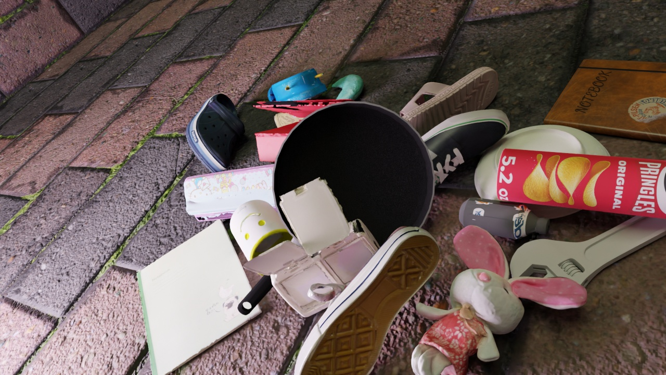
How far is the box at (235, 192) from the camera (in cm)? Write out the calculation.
Opposite edges: (185, 200), (272, 188)
Physical size parallel to the image plane: about 15.8 cm
Size in the image = sqrt((272 - 185)^2 + (200 - 188)^2) = 88 px
Focal length: about 480 px
Depth = focal length * physical size / size in the image = 480 * 15.8 / 88 = 86.2 cm
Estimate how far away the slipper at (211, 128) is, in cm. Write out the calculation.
Opposite edges: (234, 106), (196, 156)
Physical size parallel to the image plane: about 13.9 cm
Size in the image = sqrt((234 - 196)^2 + (156 - 106)^2) = 63 px
Depth = focal length * physical size / size in the image = 480 * 13.9 / 63 = 105.9 cm
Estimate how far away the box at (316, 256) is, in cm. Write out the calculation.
Opposite edges: (337, 200), (239, 311)
Physical size parallel to the image plane: about 18.5 cm
Size in the image = sqrt((337 - 239)^2 + (311 - 200)^2) = 148 px
Depth = focal length * physical size / size in the image = 480 * 18.5 / 148 = 60.0 cm
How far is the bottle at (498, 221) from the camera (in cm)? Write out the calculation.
Opposite edges: (458, 213), (548, 226)
Physical size parallel to the image plane: about 11.9 cm
Size in the image = sqrt((548 - 458)^2 + (226 - 213)^2) = 91 px
Depth = focal length * physical size / size in the image = 480 * 11.9 / 91 = 62.8 cm
